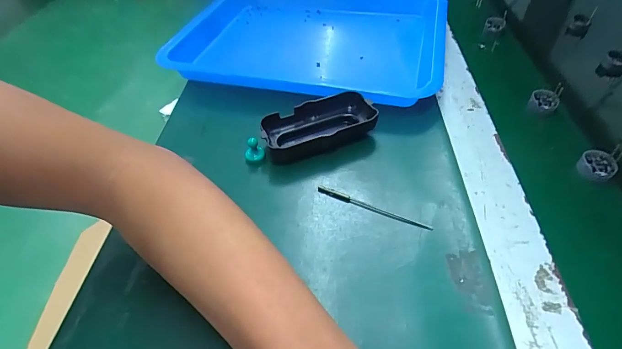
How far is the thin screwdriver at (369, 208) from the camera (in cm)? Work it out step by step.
Opposite edges: (317, 187), (431, 230)
Physical size across the line of sight ≈ 10.1 cm
Size in the image = √((431 − 317)² + (230 − 187)²) = 122 px
Focal length ≈ 350 px
Distance = focal length × physical size / size in the image = 350 × 10.1 / 122 = 29.0 cm
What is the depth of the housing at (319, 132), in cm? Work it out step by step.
Opposite edges: (266, 144), (375, 107)
Physical size across the line of sight ≈ 11.4 cm
Size in the image = √((375 − 266)² + (144 − 107)²) = 115 px
Distance = focal length × physical size / size in the image = 350 × 11.4 / 115 = 34.7 cm
